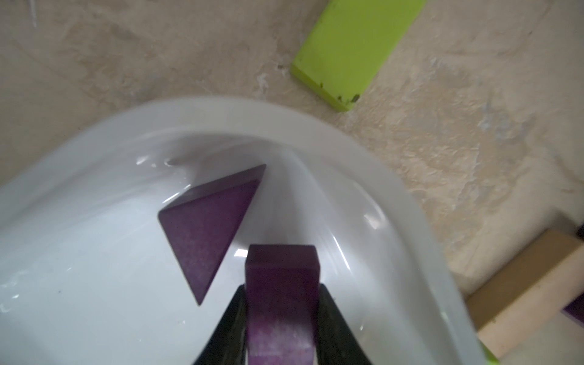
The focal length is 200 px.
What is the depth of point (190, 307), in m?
0.118
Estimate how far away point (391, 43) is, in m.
0.075
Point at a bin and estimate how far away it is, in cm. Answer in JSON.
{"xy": [410, 201], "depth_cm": 10.5}
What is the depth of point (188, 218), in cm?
7.5
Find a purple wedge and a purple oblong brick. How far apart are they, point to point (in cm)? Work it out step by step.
Purple wedge: pixel (208, 227), depth ≈ 7.6 cm
Purple oblong brick: pixel (281, 278), depth ≈ 7.4 cm
Offset across the image ≈ 3.2 cm
Depth offset = 7.6 − 7.4 = 0.2 cm
Total distance = √(offset across the image² + depth offset²) = √(3.2² + 0.2²) = 3.2 cm
